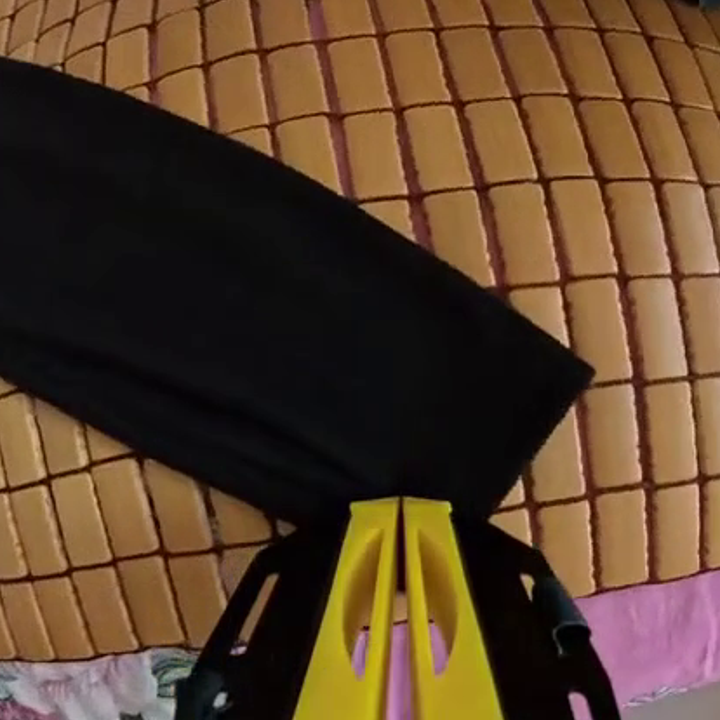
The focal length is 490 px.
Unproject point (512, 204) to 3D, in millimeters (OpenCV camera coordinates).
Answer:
(59, -65, 192)

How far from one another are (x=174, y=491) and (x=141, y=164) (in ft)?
0.46

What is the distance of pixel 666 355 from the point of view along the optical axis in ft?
0.59

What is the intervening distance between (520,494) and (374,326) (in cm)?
8.6

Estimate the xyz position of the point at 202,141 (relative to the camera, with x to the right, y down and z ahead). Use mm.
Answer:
(-66, -96, 201)

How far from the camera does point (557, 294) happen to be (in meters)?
0.19

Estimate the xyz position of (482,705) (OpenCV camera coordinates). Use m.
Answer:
(0.018, 0.050, 0.058)

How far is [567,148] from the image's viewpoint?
0.633 feet

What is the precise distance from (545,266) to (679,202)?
74mm

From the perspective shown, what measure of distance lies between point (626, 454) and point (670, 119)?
0.16 m

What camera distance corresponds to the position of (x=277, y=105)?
206mm

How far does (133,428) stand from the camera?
18.9 cm

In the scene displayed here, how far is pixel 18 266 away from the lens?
0.20 metres

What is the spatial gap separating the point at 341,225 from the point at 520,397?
0.10 metres

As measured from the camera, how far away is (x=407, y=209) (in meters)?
0.20

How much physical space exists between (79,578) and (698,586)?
0.29 meters

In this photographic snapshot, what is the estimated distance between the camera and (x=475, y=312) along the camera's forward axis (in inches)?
7.29

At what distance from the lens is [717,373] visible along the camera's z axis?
0.18 meters
